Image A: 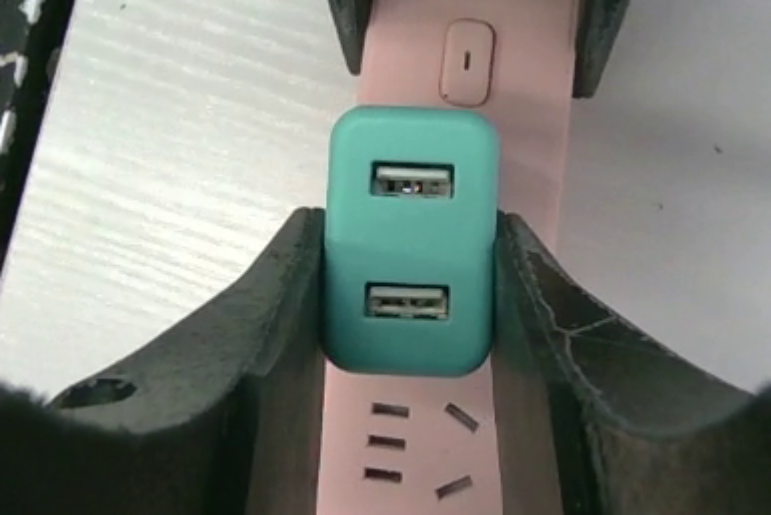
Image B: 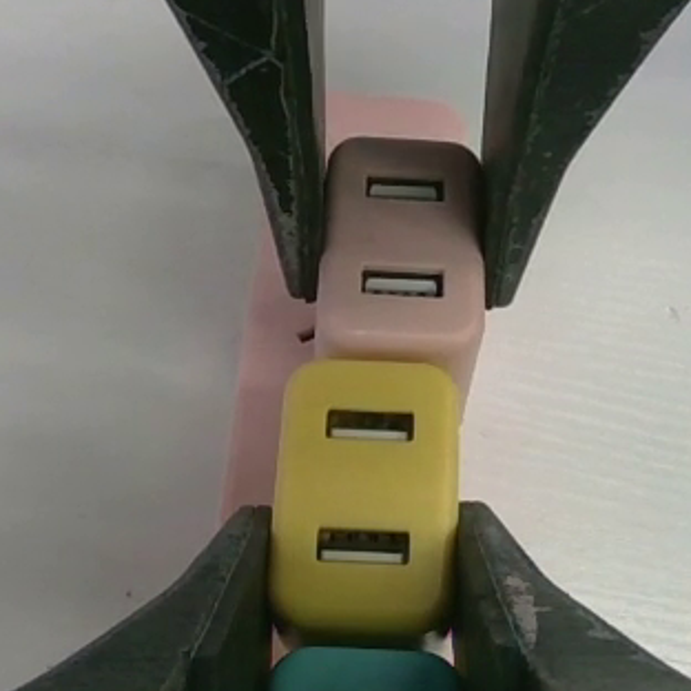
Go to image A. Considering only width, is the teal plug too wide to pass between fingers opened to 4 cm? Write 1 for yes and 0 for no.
0
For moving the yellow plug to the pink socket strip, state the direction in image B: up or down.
up
